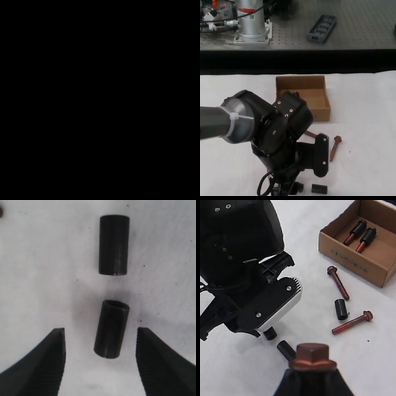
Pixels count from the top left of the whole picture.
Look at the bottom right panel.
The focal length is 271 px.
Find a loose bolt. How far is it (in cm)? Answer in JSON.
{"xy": [338, 282], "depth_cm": 49.2}
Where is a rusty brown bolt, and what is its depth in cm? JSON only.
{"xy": [313, 356], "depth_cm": 10.5}
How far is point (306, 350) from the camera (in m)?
0.107
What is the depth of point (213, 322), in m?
0.318
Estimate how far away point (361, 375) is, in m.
0.415
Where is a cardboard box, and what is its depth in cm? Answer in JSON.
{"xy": [352, 256], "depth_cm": 48.8}
